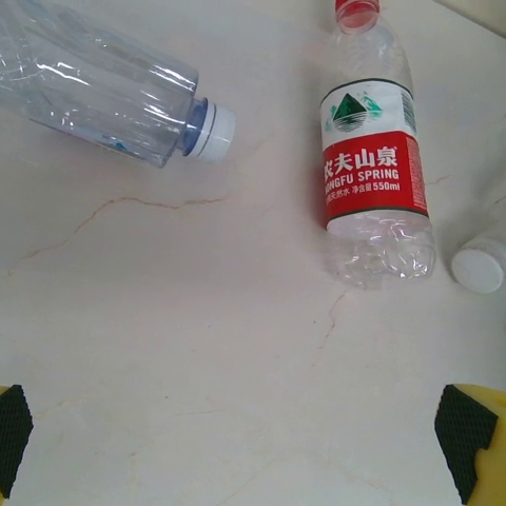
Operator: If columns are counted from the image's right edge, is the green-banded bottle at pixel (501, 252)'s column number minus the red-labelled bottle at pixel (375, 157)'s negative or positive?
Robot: negative
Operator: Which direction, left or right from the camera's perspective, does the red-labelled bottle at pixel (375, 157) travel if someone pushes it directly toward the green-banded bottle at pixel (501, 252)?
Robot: right
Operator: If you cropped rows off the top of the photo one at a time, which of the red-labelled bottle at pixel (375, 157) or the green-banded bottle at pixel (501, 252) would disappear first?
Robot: the red-labelled bottle
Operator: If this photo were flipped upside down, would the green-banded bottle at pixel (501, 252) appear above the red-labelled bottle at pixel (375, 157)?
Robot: yes
